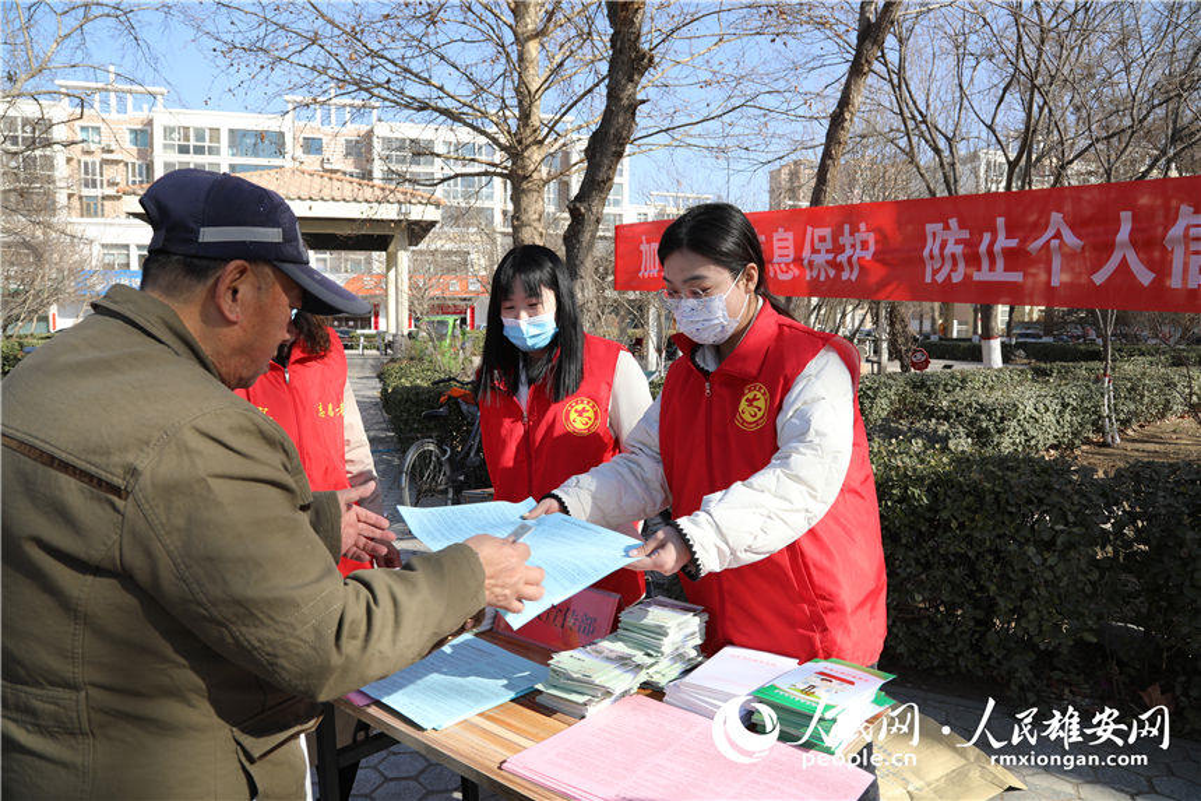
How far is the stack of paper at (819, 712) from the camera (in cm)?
159.2
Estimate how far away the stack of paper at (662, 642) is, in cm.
189.4
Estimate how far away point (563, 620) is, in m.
2.146
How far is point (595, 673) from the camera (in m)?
1.783
